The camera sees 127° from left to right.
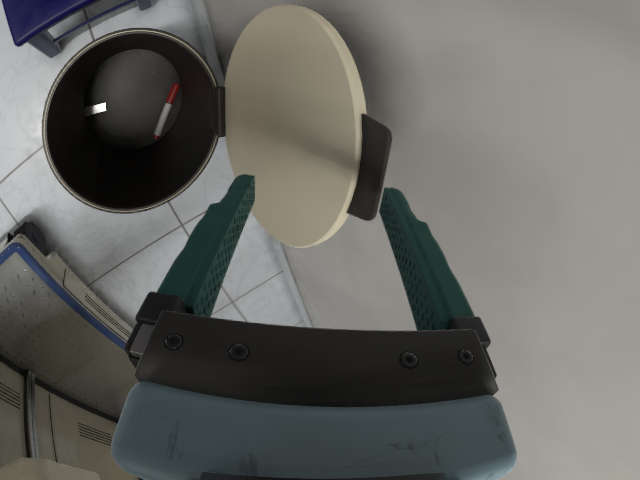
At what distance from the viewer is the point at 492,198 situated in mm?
185

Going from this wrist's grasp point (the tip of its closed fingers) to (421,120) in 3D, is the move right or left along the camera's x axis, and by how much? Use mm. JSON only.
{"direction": "right", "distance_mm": 81}

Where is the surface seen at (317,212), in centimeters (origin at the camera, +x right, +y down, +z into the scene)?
(-0.2, -2.3, 24.5)

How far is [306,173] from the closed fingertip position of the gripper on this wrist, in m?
0.080

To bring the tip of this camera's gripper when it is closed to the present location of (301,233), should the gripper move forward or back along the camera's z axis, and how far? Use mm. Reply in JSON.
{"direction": "forward", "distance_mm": 110}

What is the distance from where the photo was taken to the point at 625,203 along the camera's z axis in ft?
0.306

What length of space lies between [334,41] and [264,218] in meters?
0.215

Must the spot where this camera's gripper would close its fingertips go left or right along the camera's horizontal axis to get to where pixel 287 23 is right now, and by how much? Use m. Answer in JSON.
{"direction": "left", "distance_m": 0.027}

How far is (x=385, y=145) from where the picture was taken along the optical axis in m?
0.171

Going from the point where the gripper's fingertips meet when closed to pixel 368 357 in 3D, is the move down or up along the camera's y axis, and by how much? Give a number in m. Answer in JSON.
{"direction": "down", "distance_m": 0.053}

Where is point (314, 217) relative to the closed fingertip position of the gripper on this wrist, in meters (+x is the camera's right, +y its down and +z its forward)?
(-0.004, 0.008, 0.085)

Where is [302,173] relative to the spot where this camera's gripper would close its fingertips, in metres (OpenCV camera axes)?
(-0.014, -0.030, 0.078)

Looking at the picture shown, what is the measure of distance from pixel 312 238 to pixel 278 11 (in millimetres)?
213

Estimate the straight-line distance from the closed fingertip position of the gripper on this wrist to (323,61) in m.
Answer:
0.102

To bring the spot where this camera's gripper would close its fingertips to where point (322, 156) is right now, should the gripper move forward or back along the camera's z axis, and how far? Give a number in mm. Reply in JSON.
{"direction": "forward", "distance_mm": 50}

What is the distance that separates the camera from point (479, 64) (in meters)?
0.135

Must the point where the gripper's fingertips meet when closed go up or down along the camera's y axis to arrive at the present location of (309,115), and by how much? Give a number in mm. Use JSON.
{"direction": "up", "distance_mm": 71}

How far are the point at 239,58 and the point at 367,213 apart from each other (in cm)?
23.3

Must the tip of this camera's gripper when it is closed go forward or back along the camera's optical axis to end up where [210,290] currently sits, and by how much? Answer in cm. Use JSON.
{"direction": "back", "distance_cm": 7.2}

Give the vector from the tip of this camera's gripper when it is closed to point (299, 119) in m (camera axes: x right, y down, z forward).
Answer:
(-0.016, -0.072, 0.058)
